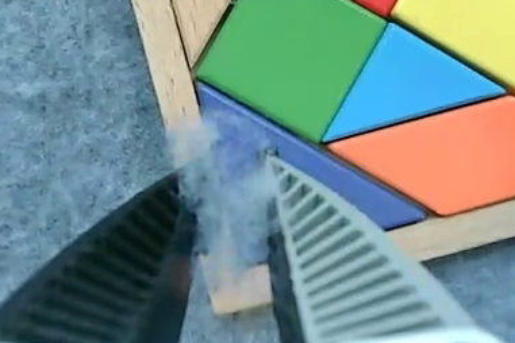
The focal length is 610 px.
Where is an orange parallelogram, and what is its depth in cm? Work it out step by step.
Pixel: (479, 154)
Endpoints: (462, 108), (488, 205)
Apparent size = √((488 − 462)² + (205 − 108)²) = 100 px
Real size ≈ 2.5 cm
Depth = focal length × real size ÷ apparent size = 610 × 2.5 ÷ 100 = 15.2 cm
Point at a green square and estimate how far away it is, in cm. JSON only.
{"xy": [289, 46], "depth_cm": 15.0}
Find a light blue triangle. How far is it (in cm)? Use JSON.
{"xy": [411, 83], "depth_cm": 15.1}
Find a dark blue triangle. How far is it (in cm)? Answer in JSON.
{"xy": [323, 169], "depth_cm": 15.2}
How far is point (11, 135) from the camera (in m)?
0.156
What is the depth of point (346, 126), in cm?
15.1
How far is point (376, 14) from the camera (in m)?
0.152
